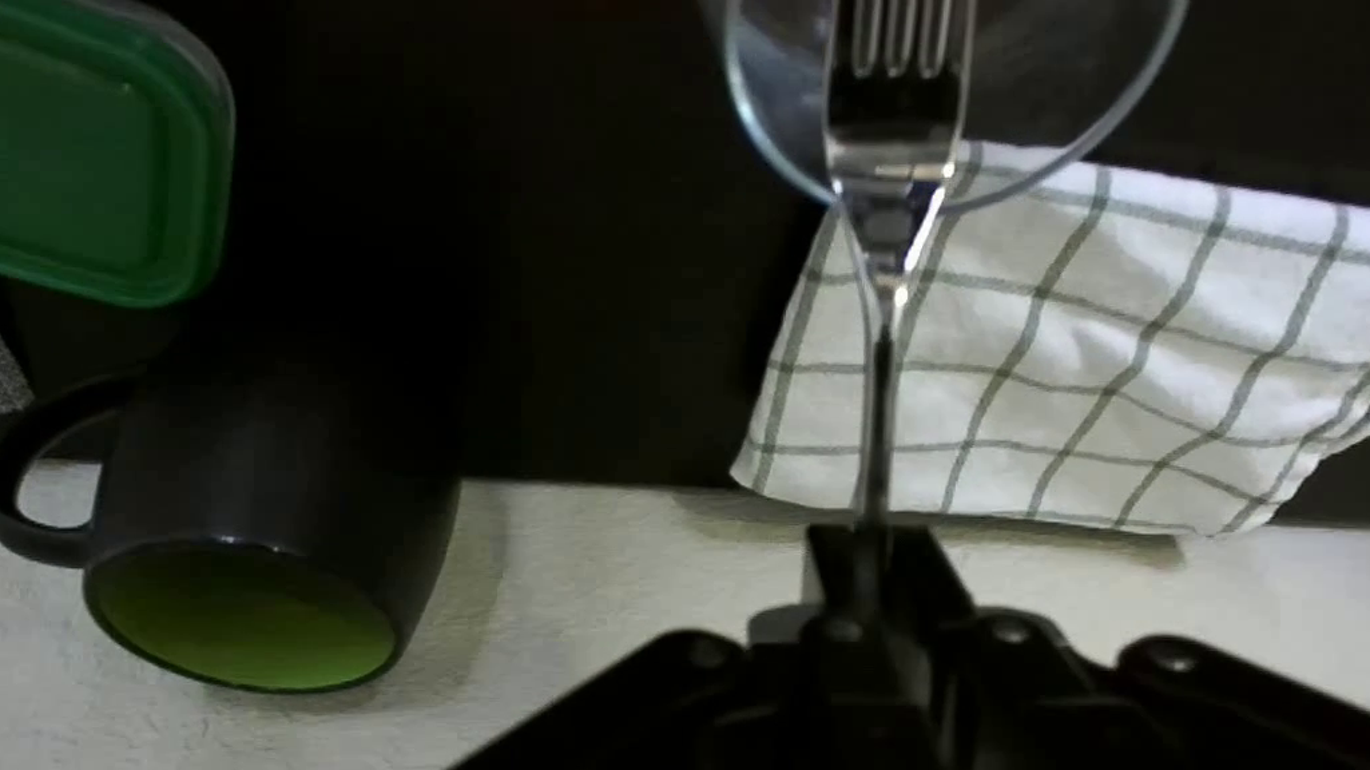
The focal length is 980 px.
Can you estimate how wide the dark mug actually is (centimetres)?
13.8

